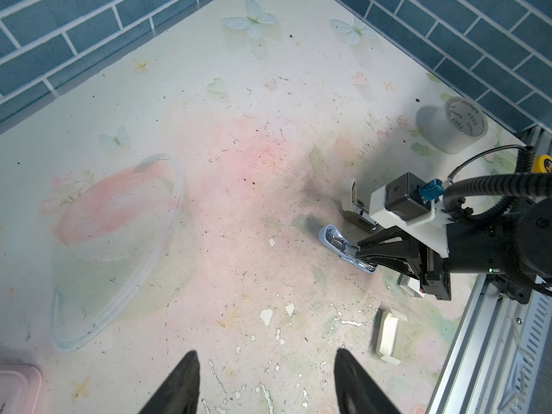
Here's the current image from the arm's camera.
Question: In the actual world, the grey tape roll at [452, 125] is how far from the spot at [462, 109]?
Answer: 5.7 centimeters

Question: How far does the grey tape roll at [452, 125] lie from the point of view of this shot?
Answer: 45.5 centimeters

Question: i need the depth for the spot at [462, 109]
Answer: 48.1 centimeters

Question: Please identify which of the spot at [13, 287] and the spot at [445, 162] is nearest the camera.
Answer: The spot at [13, 287]

Question: For this image, determine the depth of the spot at [188, 46].
Answer: 45.9 centimeters

Question: In this picture, how far from the camera is the spot at [72, 339]?
Answer: 26.1 centimeters

Question: Check whether the distance from the camera to the spot at [367, 90] is below 30 centimeters.
Answer: No

